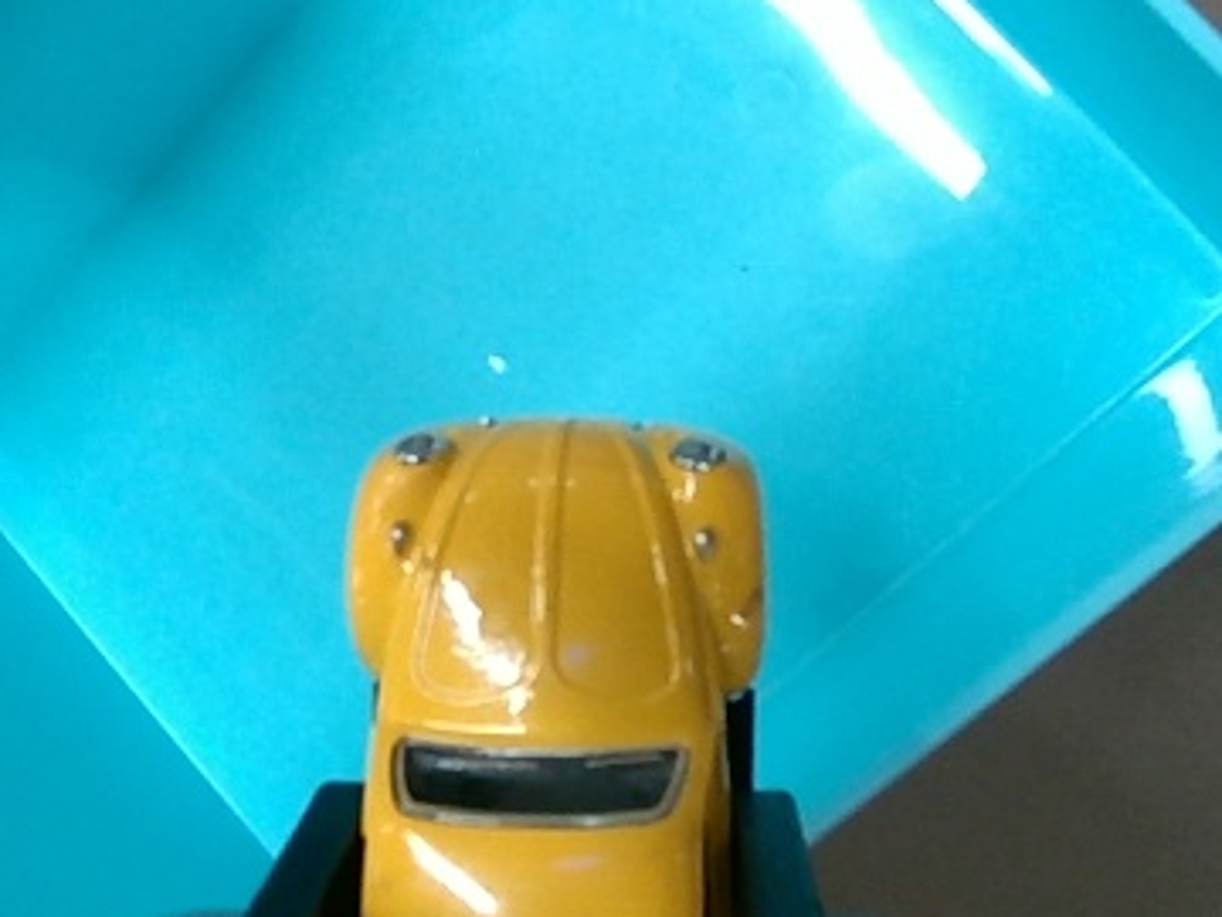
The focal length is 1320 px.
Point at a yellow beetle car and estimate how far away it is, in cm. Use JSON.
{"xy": [551, 579], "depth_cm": 13.8}
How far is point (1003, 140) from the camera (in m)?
0.307
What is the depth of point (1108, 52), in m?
0.248
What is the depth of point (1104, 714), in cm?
31.8
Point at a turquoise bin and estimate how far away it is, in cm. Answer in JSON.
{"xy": [507, 1], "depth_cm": 33.3}
